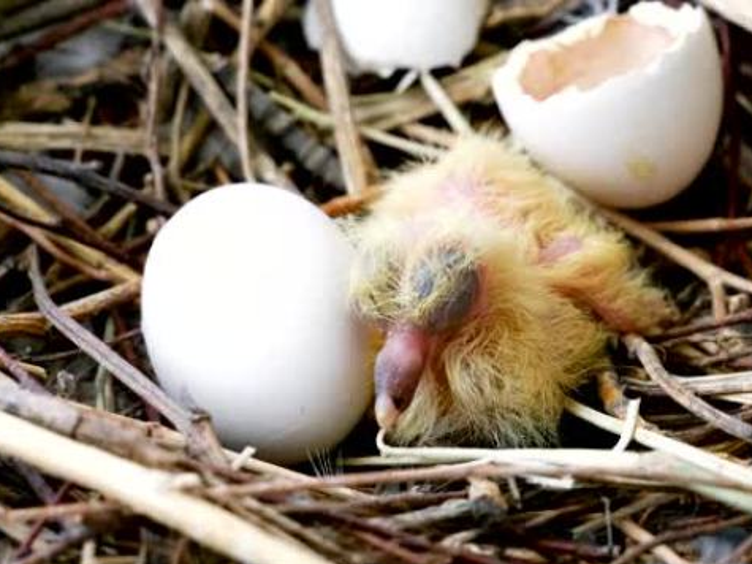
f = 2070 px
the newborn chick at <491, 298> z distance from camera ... 27.8 cm.
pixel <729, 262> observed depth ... 31.0 cm.
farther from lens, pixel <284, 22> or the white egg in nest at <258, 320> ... Pixel <284, 22>.
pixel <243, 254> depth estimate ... 26.8 cm.
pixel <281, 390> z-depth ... 26.6 cm.
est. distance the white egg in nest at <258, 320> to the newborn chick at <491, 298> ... 3.3 cm.
